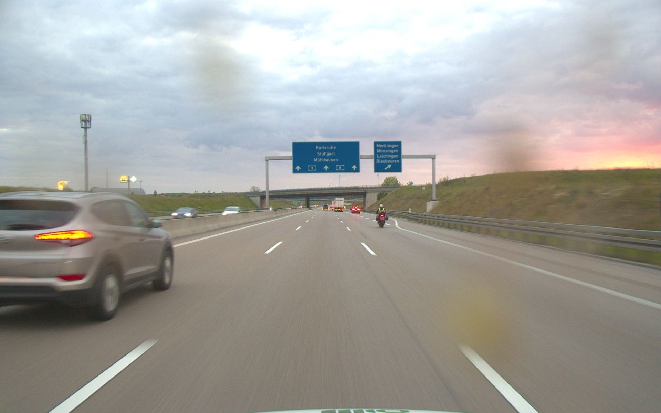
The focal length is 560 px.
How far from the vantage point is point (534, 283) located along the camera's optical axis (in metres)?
11.4

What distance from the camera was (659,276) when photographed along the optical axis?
1271 cm

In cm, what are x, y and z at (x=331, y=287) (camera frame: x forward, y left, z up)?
(1059, 9, -153)

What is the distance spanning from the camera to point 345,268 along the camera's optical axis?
1373 centimetres

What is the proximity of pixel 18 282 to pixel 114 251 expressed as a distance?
228cm

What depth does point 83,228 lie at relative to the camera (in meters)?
7.02

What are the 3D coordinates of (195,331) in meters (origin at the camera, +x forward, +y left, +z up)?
(6.76, 1.71, -1.48)

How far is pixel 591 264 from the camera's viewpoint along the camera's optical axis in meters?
15.2

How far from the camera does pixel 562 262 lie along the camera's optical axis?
1605 cm

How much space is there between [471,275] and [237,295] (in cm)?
558

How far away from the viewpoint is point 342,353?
585cm

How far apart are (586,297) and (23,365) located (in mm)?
8578

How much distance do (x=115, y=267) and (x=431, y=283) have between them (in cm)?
614

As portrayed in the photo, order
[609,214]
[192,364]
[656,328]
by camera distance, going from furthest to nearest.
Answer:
1. [609,214]
2. [656,328]
3. [192,364]

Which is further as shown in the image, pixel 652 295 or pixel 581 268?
pixel 581 268

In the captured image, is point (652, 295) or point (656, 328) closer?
point (656, 328)

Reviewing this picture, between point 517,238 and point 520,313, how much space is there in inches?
765

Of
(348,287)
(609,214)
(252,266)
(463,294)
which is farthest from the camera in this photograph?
(609,214)

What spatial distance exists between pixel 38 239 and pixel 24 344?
99cm

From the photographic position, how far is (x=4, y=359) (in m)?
4.95

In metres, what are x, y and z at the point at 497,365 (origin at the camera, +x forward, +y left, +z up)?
(5.37, -1.56, -1.49)

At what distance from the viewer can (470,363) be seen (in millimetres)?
5455

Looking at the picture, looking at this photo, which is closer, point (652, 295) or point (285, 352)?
point (285, 352)
